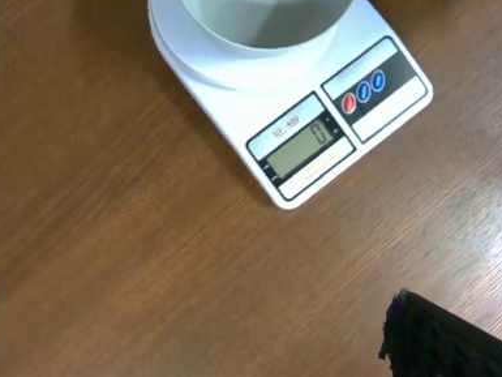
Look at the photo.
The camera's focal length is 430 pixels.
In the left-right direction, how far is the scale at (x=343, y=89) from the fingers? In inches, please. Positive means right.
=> 4.4
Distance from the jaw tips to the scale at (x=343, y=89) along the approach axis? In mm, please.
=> 242
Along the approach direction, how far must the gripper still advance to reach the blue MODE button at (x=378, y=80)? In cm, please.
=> 24.7
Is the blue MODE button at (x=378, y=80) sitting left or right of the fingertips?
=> right
